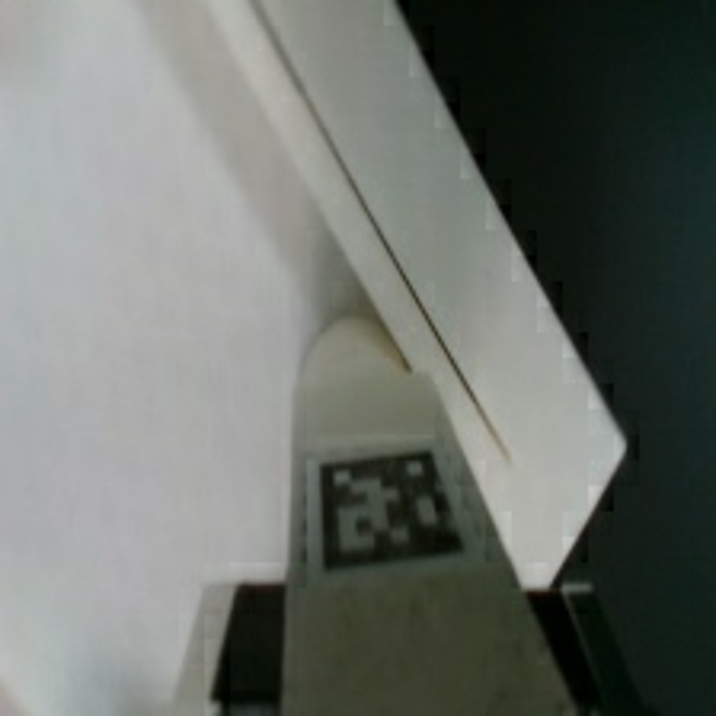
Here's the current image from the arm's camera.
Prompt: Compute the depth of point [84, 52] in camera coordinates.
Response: 12.3 centimetres.

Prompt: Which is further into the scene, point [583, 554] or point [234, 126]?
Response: Point [583, 554].

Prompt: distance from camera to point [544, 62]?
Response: 13.3 centimetres.

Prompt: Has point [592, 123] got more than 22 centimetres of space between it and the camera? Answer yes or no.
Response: No.

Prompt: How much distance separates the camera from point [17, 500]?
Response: 13.8 centimetres.

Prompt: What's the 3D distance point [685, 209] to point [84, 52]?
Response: 16.0 centimetres.

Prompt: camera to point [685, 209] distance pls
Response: 14.1 centimetres.

